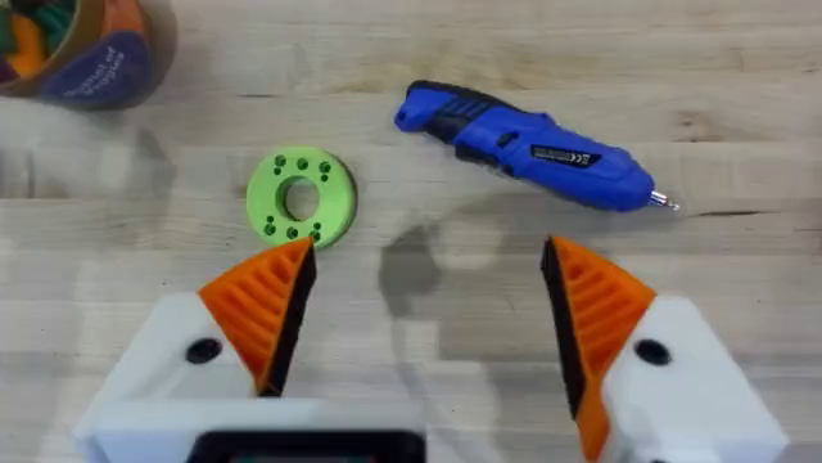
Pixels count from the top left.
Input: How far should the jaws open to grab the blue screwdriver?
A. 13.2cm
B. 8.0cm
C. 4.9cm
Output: C. 4.9cm
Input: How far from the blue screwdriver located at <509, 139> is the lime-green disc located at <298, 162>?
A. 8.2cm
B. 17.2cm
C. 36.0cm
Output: B. 17.2cm
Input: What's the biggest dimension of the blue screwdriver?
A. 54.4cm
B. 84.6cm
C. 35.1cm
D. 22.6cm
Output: D. 22.6cm
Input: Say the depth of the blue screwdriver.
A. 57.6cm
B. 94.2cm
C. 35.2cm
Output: C. 35.2cm
